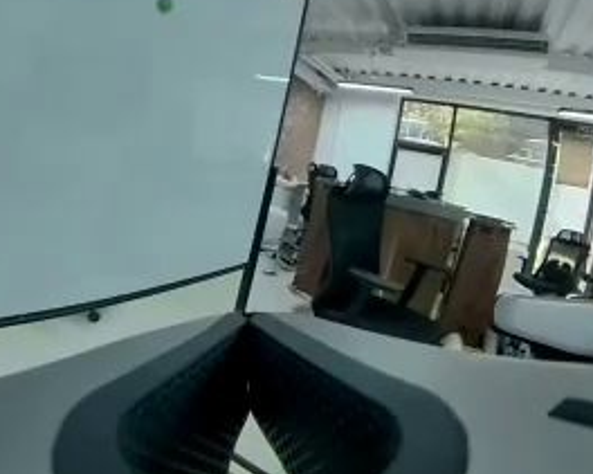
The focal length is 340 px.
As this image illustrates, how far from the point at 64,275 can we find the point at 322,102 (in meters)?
5.53

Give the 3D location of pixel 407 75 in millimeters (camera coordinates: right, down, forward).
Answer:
(1808, -2435, 4805)

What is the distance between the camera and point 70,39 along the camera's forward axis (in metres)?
0.38

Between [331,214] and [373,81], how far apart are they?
4065mm

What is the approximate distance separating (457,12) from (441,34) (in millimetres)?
288

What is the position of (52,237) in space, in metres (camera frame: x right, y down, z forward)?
(-0.398, 0.020, 0.489)

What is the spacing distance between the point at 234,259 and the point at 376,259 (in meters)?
1.08

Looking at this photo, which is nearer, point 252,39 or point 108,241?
point 108,241

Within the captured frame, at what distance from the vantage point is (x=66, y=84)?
40.9 cm

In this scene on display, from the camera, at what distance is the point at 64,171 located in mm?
464

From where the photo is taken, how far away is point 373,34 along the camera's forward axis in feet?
11.66

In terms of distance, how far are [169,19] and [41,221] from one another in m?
0.44

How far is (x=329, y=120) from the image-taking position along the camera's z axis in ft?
18.07

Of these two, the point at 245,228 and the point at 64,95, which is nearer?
the point at 64,95

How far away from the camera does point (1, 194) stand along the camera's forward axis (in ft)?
1.27

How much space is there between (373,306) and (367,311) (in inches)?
4.16

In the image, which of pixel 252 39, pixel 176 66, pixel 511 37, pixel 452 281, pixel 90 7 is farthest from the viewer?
pixel 511 37

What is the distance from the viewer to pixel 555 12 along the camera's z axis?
7.530ft

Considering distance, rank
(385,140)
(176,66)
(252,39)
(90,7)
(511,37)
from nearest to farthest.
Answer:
(90,7) < (176,66) < (252,39) < (511,37) < (385,140)

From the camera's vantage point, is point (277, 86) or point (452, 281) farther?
point (452, 281)

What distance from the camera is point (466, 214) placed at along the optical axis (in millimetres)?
2057

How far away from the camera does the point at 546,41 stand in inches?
96.89

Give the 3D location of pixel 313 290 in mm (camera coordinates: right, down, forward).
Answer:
(128, 410, 2652)
